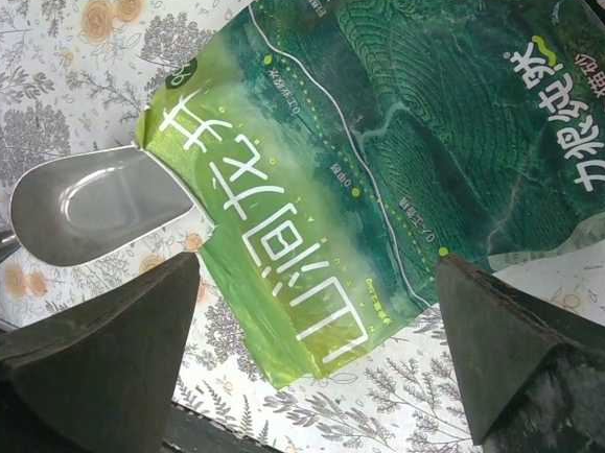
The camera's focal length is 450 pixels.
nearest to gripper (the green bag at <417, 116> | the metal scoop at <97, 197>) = the green bag
